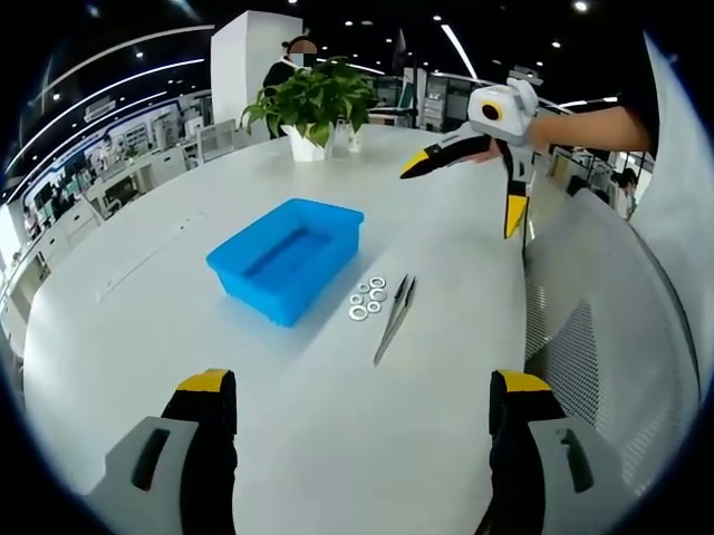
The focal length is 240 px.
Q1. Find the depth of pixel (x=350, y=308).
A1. 24.4 centimetres.

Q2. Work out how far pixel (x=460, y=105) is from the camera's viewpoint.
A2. 401.7 centimetres.

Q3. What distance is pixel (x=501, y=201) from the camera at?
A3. 50.1 centimetres.

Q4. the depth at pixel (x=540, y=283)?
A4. 26.6 centimetres.

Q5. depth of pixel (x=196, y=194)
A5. 50.9 centimetres.

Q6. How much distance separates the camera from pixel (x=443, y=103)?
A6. 416.3 centimetres.

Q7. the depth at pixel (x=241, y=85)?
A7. 207.7 centimetres.

